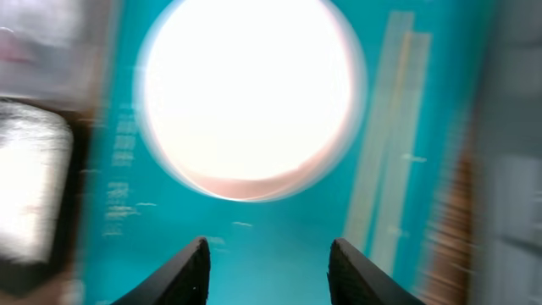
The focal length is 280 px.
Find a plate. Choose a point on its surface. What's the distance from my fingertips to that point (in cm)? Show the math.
Where the fingertips would meet: at (267, 252), depth ≈ 9.5 cm
Plate: at (246, 102), depth ≈ 24.3 cm
Forward = object depth - fingertip depth = 24.3 - 9.5 = 14.8 cm
Right of the fingertips ≈ -1.9 cm
Down from the fingertips ≈ -7.8 cm
Distance = √(forward² + right² + down²) = √(14.8² + (-1.9)² + (-7.8)²) = 16.8 cm
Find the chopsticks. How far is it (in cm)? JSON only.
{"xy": [389, 136], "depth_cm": 22.3}
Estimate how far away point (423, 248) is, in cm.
22.0
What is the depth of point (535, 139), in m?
0.143
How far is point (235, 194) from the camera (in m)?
0.245
